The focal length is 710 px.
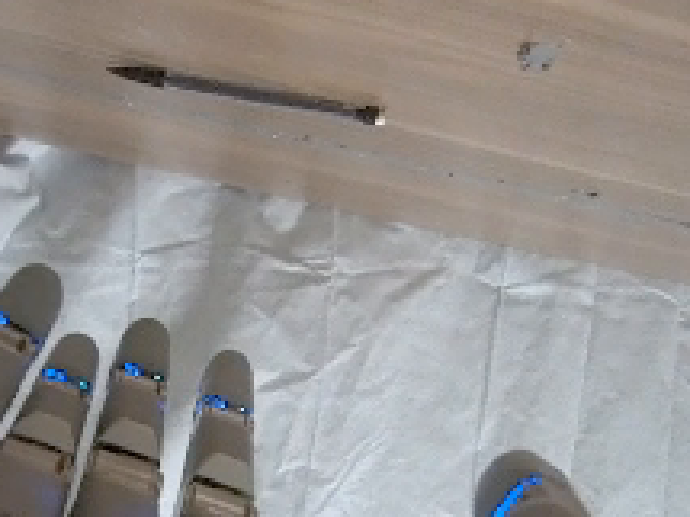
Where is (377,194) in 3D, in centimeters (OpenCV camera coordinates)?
(2.3, -4.7, 64.9)

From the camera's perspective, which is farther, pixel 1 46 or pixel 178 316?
pixel 178 316

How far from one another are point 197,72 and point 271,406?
40.4 centimetres

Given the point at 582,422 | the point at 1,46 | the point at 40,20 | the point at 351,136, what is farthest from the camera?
the point at 582,422

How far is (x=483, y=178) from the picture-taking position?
52.3 centimetres

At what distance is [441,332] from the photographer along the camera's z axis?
801 millimetres

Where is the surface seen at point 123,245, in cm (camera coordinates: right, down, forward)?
(-22.4, -1.2, 70.0)

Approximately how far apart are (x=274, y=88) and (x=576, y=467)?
617 millimetres

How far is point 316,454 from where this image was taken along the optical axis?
736 millimetres

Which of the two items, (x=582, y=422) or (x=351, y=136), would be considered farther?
(x=582, y=422)

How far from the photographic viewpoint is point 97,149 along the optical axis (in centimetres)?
65.6

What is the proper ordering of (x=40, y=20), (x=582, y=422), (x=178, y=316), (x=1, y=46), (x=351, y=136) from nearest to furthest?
(x=40, y=20) < (x=1, y=46) < (x=351, y=136) < (x=178, y=316) < (x=582, y=422)

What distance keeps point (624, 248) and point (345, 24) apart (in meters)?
0.504

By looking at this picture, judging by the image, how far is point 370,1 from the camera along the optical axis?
0.906 feet

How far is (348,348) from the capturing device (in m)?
0.753

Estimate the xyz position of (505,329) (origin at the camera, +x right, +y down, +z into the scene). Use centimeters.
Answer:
(17.1, 7.8, 82.7)

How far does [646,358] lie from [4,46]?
74.2cm

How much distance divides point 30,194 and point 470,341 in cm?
48.6

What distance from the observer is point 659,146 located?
0.395 metres

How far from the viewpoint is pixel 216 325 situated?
0.708 m

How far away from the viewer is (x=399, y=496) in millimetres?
775

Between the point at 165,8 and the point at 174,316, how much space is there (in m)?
0.442

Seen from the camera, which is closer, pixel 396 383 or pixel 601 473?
pixel 396 383
